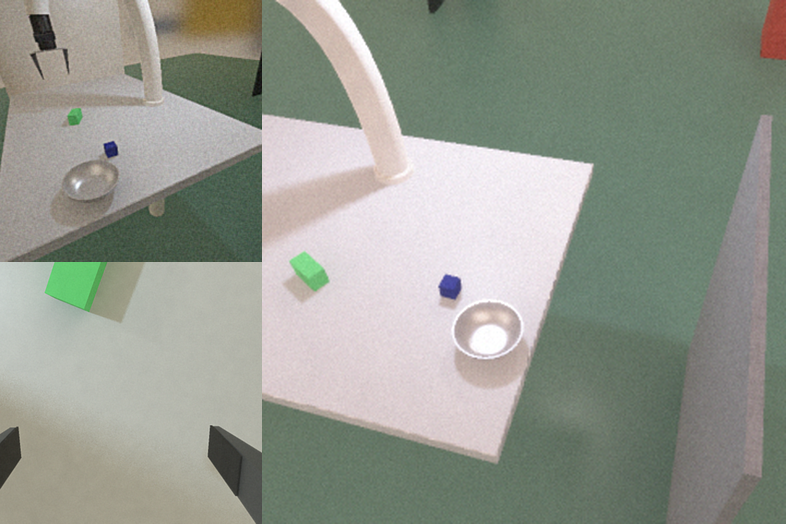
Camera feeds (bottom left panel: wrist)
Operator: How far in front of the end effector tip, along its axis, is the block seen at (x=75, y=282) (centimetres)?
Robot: 11.8 centimetres
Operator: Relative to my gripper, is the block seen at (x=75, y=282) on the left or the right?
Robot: left
